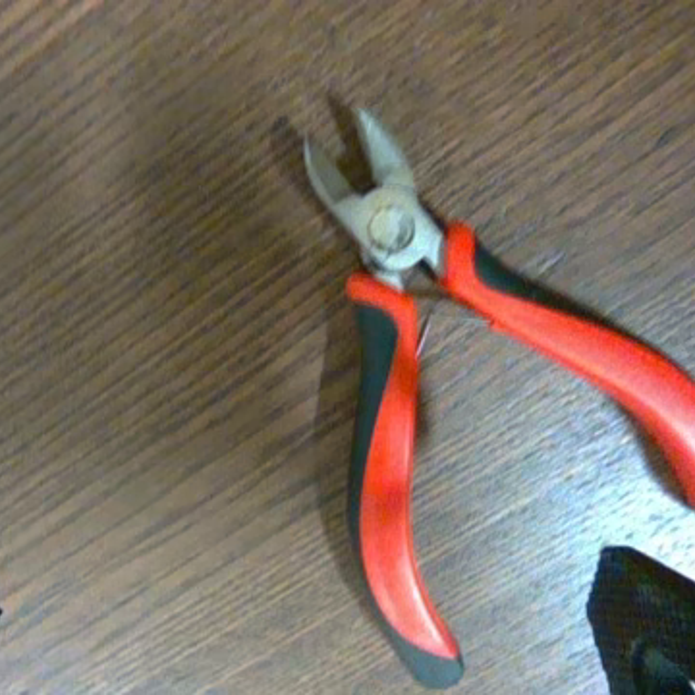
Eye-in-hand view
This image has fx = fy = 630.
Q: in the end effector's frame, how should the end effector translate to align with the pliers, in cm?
right 2.0, up 4.3
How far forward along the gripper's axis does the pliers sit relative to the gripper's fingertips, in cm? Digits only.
3.9
